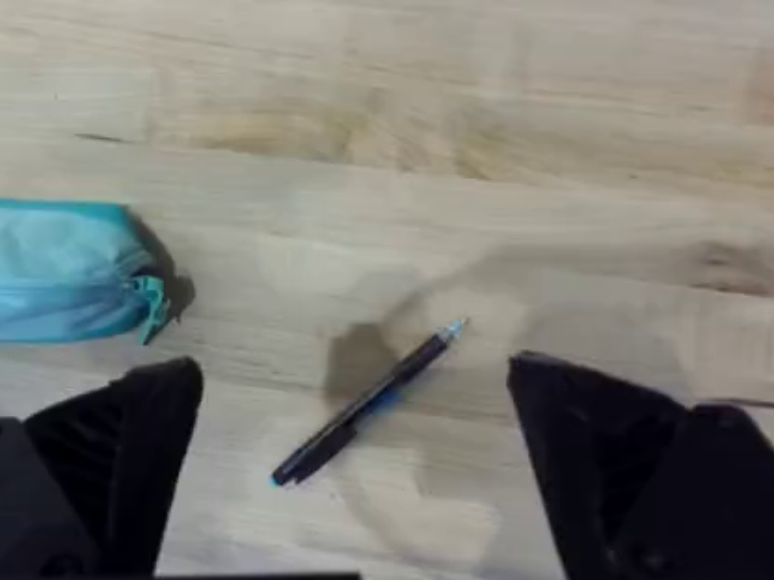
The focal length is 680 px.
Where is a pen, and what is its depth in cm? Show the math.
Location: (332, 437)
Endpoints: (279, 485), (468, 319)
Size in the image = √((468 − 279)² + (485 − 319)²) = 252 px
Real size ≈ 14.5 cm
Distance from the camera = focal length × real size ÷ size in the image = 680 × 14.5 ÷ 252 = 39.1 cm
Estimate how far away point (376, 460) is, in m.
0.397
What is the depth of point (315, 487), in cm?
40.1
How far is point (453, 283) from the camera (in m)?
0.389
